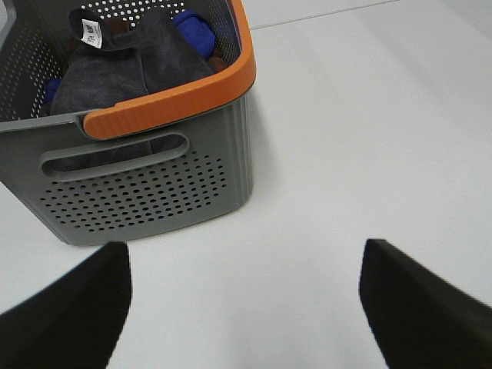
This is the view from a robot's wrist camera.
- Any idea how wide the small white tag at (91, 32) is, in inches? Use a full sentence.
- Edge to edge, the small white tag at (91, 32) spans 1.0 in.
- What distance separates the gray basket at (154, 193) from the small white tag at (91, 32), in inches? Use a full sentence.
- In the real scene, the gray basket at (154, 193) and the small white tag at (91, 32) are separated by 9.8 in, point to point.
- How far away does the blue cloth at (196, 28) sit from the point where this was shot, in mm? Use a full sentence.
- The camera is separated from the blue cloth at (196, 28) by 545 mm.
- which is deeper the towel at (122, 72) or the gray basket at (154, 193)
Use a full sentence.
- Measured from the camera, the farther of the towel at (122, 72) and the gray basket at (154, 193) is the towel.
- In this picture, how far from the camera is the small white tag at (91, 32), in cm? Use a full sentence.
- The z-distance from the camera to the small white tag at (91, 32) is 48.2 cm.
